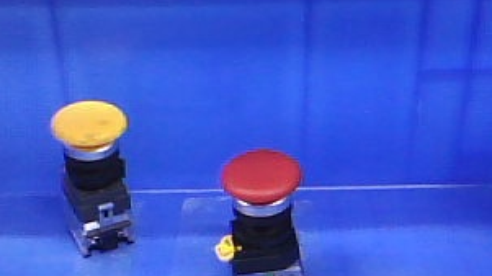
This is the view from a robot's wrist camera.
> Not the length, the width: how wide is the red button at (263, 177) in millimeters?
roughly 37 millimetres
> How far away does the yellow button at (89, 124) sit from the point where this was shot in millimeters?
roughly 418 millimetres
